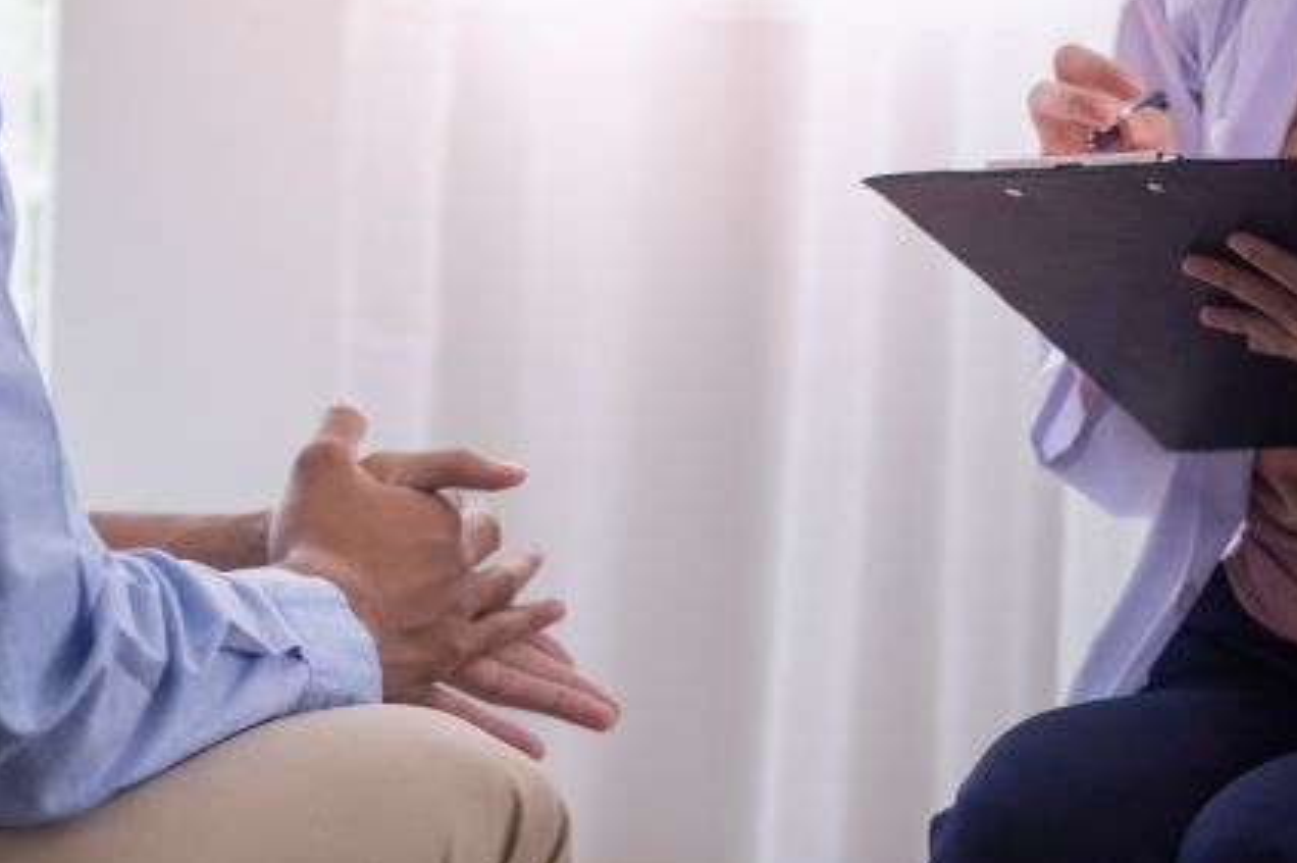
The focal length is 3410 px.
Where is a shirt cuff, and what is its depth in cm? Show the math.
Pixel: (322, 638)
Endpoints: (273, 567), (368, 702)
Apparent size = √((368 − 273)² + (702 − 567)²) = 165 px
Real size ≈ 7.4 cm
Distance from the camera = focal length × real size / apparent size = 3410 × 7.4 / 165 = 152.9 cm
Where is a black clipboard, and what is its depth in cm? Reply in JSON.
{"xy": [1142, 289], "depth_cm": 170.4}
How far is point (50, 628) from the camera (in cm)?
137.3
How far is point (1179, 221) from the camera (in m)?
1.623
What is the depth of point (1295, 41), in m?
1.899
